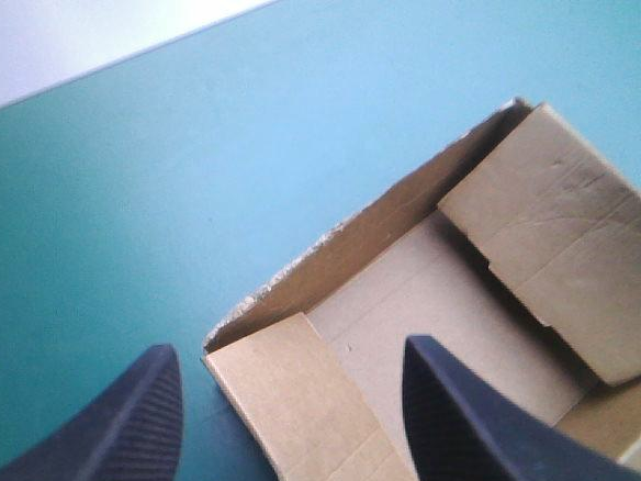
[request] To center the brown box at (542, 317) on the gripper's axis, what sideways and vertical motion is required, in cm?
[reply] The gripper should go 18.1 centimetres to the right and 11.8 centimetres down.
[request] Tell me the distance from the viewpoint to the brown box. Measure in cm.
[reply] Estimated at 38.5 centimetres.
